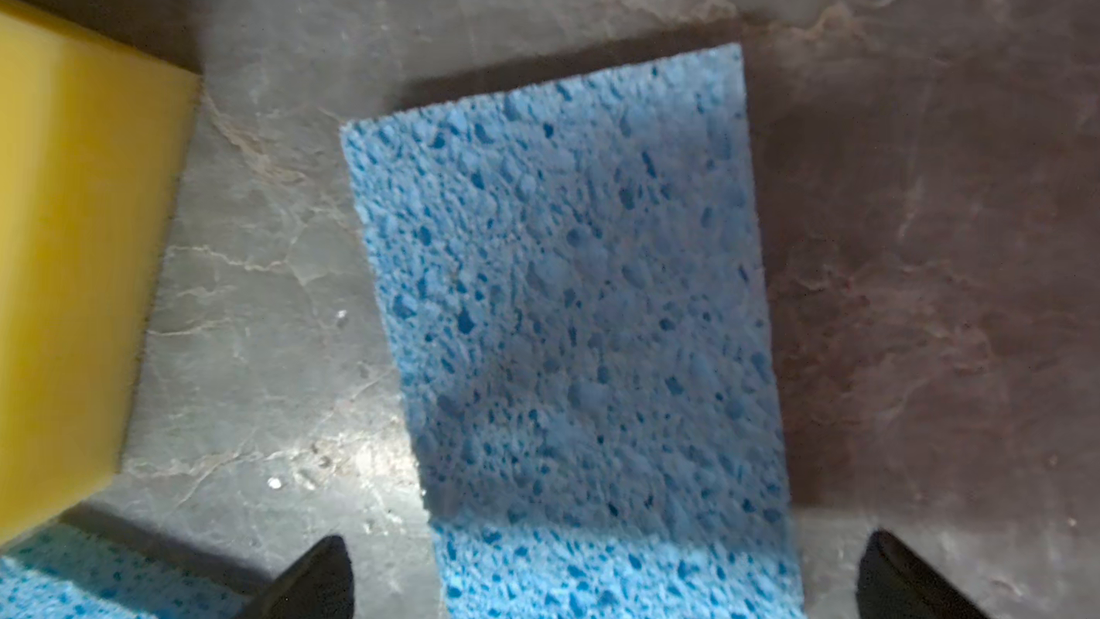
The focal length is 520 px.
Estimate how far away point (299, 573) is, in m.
0.085
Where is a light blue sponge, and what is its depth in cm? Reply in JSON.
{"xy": [557, 210], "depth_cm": 10.0}
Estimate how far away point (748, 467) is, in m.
0.104
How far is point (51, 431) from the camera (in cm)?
10.9
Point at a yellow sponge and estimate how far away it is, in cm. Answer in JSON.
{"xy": [26, 125], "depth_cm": 8.8}
